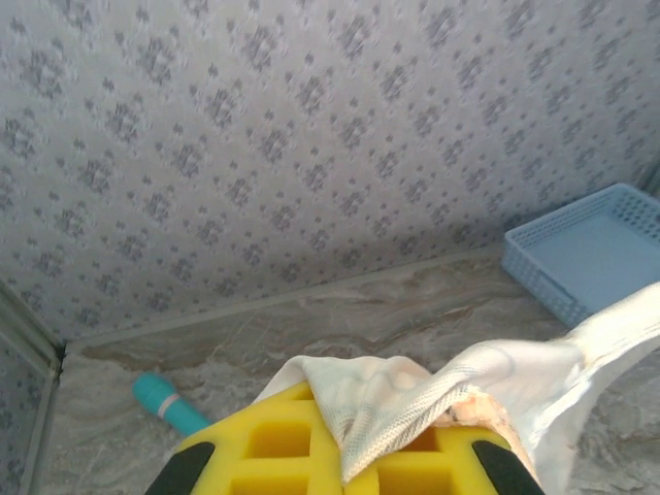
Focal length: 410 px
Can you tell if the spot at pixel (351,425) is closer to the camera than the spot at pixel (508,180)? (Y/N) Y
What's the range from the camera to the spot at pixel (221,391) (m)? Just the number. 0.615
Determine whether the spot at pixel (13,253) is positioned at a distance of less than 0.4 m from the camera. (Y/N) N
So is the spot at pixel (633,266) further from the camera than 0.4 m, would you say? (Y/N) Y
